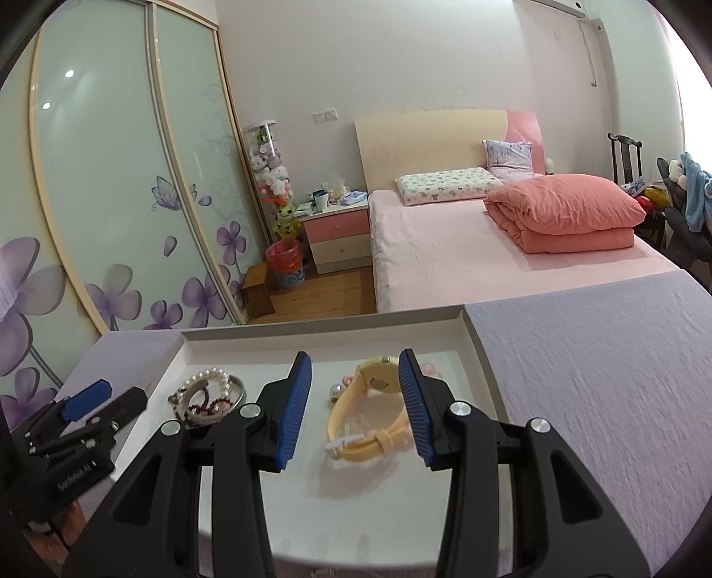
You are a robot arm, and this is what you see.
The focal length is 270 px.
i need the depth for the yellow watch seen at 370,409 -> 20.3 centimetres
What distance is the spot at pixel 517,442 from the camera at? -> 6.3 centimetres
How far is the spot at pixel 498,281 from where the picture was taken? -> 82.0 centimetres
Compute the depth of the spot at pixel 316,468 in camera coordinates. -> 16.6 centimetres
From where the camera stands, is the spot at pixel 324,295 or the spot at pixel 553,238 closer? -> The spot at pixel 553,238
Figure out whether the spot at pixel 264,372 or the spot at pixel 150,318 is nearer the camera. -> The spot at pixel 264,372
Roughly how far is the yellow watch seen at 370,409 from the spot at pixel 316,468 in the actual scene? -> 6.4 centimetres
